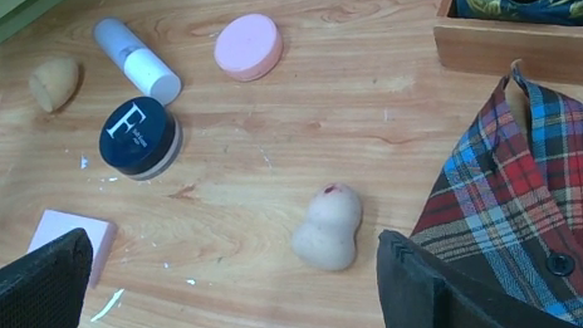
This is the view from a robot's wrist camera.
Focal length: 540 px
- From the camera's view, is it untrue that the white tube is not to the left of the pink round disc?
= yes
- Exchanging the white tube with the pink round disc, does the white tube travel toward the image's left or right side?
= right
